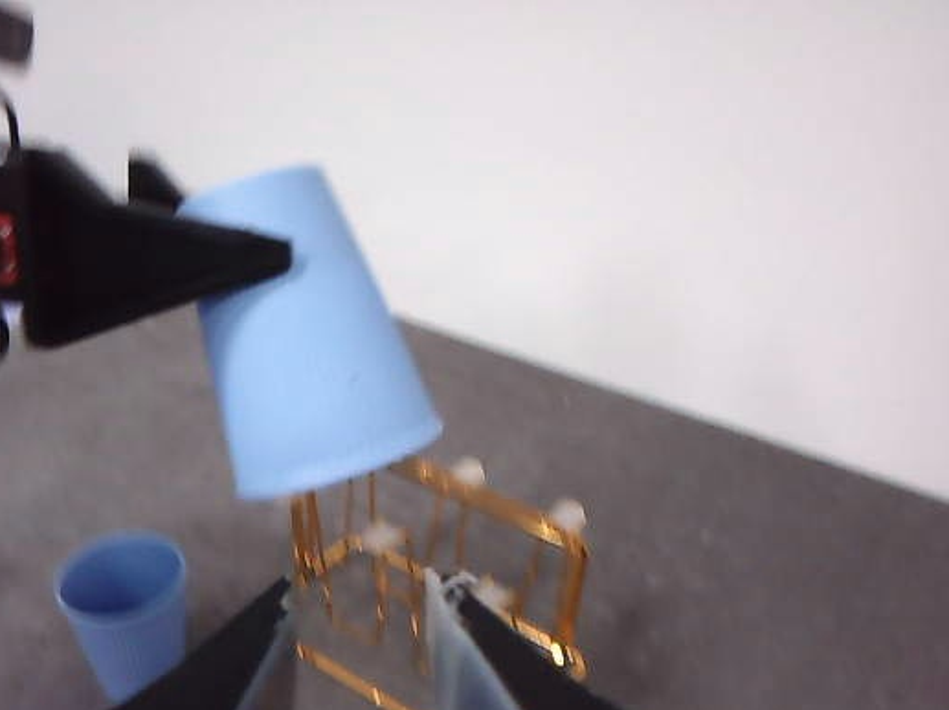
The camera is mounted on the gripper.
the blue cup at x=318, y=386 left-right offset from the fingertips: 0.017 m to the left.
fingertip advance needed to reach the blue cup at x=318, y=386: 0.125 m.
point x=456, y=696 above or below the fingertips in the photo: Below.
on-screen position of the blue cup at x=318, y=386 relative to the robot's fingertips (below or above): Above.
